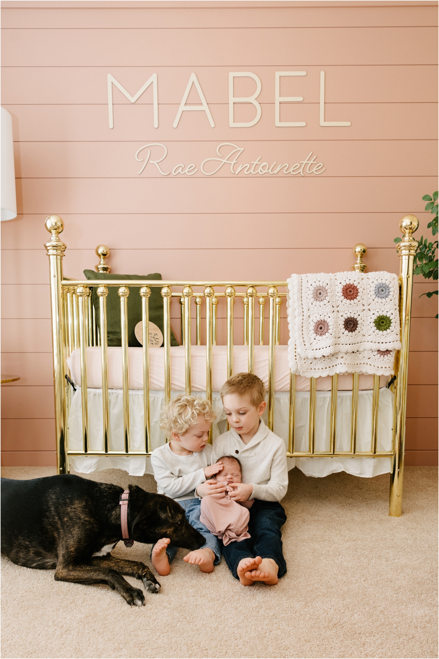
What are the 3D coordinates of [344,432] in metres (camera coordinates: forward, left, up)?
(1.52, -0.46, -0.38)

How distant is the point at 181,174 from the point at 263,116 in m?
0.50

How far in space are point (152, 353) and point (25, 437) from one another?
109cm

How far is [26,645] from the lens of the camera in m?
0.88

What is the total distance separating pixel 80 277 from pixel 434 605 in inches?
75.5

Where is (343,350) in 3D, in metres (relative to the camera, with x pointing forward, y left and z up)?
(1.40, -0.42, -0.07)

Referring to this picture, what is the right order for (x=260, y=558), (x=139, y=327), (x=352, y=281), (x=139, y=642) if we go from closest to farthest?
(x=139, y=642), (x=260, y=558), (x=352, y=281), (x=139, y=327)

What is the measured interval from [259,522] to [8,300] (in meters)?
1.62

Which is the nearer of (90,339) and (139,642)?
(139,642)

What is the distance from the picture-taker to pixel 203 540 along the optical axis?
115 cm

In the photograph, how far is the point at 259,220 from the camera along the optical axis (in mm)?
2082

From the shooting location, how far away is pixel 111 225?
6.84 feet

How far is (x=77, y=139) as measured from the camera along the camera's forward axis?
6.70 feet

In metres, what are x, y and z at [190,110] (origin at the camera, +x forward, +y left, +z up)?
(2.04, 0.14, 1.08)

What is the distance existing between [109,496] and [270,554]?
46 centimetres

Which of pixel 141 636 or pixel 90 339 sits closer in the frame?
pixel 141 636

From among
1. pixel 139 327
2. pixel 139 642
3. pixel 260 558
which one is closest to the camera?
pixel 139 642

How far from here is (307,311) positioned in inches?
55.7

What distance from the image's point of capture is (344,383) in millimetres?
1507

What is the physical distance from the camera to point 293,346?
4.67 ft

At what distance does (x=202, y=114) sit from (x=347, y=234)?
0.93 metres

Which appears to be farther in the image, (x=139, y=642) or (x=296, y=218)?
(x=296, y=218)

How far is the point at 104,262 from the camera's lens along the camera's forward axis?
2.09m
